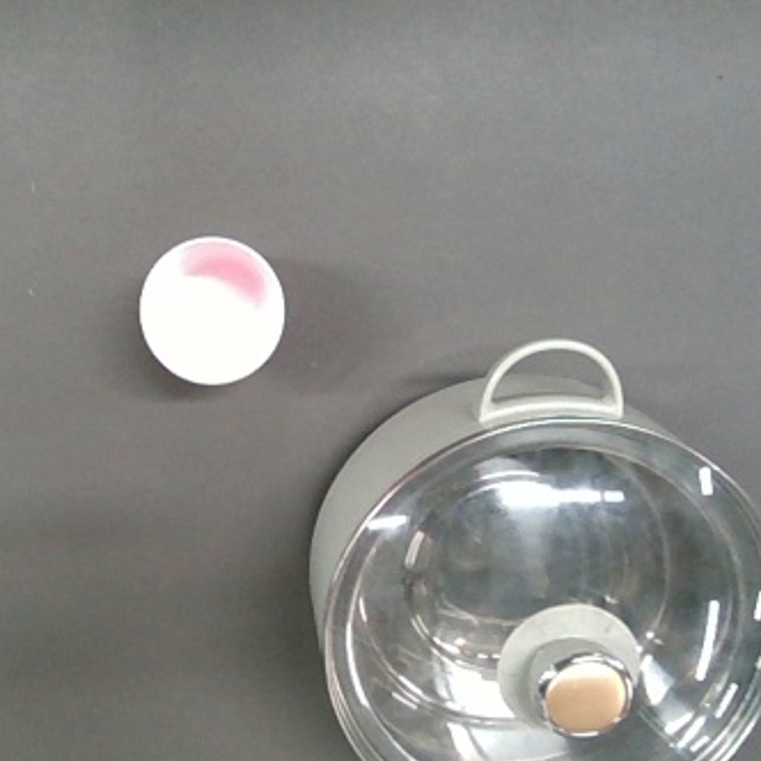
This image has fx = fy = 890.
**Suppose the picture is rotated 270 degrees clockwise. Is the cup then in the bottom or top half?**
bottom

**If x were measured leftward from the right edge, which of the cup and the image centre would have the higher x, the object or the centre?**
the object

